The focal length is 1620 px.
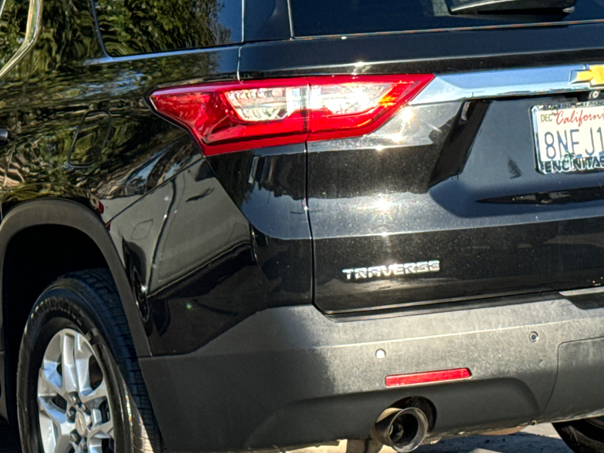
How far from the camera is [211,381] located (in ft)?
13.3

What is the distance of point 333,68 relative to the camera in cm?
391

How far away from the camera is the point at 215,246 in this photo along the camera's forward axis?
3980 mm

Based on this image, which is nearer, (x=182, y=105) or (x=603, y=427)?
(x=182, y=105)

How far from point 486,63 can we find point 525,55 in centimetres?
12

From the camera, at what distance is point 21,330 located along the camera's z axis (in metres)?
4.99

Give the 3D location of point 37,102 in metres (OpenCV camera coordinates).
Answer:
(-0.77, -0.36, 4.72)

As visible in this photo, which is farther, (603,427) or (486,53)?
(603,427)

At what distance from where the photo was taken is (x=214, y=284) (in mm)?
3993

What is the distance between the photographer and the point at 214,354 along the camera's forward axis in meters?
4.04

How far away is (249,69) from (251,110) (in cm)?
10

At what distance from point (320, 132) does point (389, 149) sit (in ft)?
0.58

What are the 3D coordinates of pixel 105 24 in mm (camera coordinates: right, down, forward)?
(-558, -575, 4587)

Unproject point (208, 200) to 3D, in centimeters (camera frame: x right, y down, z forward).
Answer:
(-23, -6, 399)

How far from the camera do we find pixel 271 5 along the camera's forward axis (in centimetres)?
404

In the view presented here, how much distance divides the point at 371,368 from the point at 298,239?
1.17 ft

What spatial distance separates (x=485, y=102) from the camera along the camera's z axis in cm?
404

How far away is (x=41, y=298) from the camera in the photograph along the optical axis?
470cm

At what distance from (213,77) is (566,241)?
0.98 metres

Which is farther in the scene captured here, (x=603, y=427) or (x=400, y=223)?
(x=603, y=427)

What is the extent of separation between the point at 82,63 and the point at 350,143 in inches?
41.0
